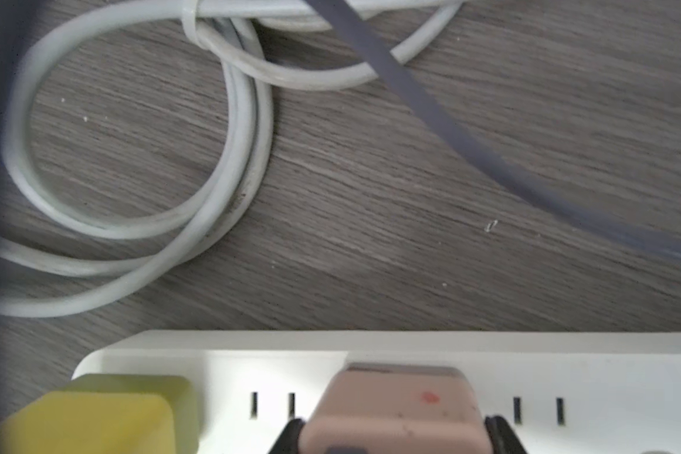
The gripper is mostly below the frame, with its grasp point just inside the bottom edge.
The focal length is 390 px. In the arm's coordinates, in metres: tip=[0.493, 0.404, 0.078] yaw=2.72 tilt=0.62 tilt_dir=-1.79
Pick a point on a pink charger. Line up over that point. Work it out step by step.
Pink charger: at (392, 424)
Where the gripper would land: (401, 437)
Offset right in the image ~ 0.000 m
Offset up in the image ~ 0.009 m
Image right, in the arm's axes = (cos(yaw), sin(yaw)) = (cos(2.72), sin(2.72)) = (-0.912, 0.409)
Image up, in the arm's axes = (-sin(yaw), cos(yaw)) = (-0.409, -0.912)
Move = offset right * image right + offset up * image up = 0.000 * (-0.912, 0.409) + 0.009 * (-0.409, -0.912) = (-0.004, -0.008) m
Target = tip + move = (0.493, 0.404) + (-0.004, -0.008) = (0.489, 0.396) m
Length of the move = sqrt((-0.004)**2 + (-0.008)**2) = 0.009 m
Lined up already (within 0.02 m)? 0.009 < 0.02, so yes
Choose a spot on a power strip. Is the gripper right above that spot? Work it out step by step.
Power strip: at (617, 380)
Where the gripper would land: (401, 437)
Offset right in the image ~ 0.060 m
Offset up in the image ~ 0.008 m
Image right, in the arm's axes = (cos(yaw), sin(yaw)) = (cos(2.72), sin(2.72)) = (-0.912, 0.409)
Image up, in the arm's axes = (-sin(yaw), cos(yaw)) = (-0.409, -0.912)
Move = offset right * image right + offset up * image up = 0.060 * (-0.912, 0.409) + 0.008 * (-0.409, -0.912) = (-0.058, 0.017) m
Target = tip + move = (0.493, 0.404) + (-0.058, 0.017) = (0.435, 0.421) m
Length of the move = sqrt((-0.058)**2 + 0.017**2) = 0.060 m
Lined up (within 0.02 m)? 0.060 >= 0.02, so no
